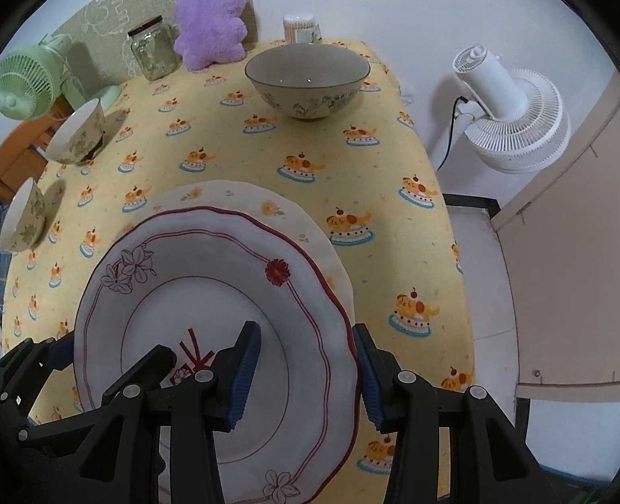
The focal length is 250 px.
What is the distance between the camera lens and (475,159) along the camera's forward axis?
2.430ft

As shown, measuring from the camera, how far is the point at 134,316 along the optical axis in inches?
4.78

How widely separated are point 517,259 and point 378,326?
1143 mm

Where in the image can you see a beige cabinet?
[566, 253]

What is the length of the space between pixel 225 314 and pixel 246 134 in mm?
209

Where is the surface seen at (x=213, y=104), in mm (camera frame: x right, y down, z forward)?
(-130, -205, 277)

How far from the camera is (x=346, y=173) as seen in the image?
225mm

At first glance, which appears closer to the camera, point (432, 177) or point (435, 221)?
point (435, 221)

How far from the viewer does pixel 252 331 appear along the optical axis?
10.5 cm

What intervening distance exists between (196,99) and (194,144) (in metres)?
0.110

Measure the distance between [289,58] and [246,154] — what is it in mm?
136

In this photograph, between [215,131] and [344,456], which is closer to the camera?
[344,456]

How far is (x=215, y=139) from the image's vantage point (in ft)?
0.813

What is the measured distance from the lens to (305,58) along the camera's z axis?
228 millimetres

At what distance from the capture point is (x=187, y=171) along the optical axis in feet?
0.759

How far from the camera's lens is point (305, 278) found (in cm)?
10.5

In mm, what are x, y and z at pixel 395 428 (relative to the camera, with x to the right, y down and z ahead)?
(28, 55, 61)

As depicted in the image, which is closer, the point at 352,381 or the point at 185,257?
the point at 352,381
